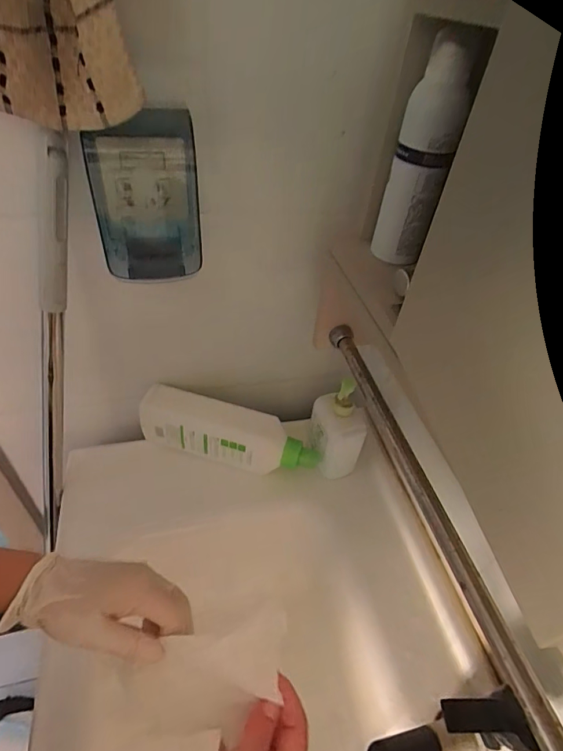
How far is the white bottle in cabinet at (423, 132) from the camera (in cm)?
35.9
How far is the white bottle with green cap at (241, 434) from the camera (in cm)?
65.0
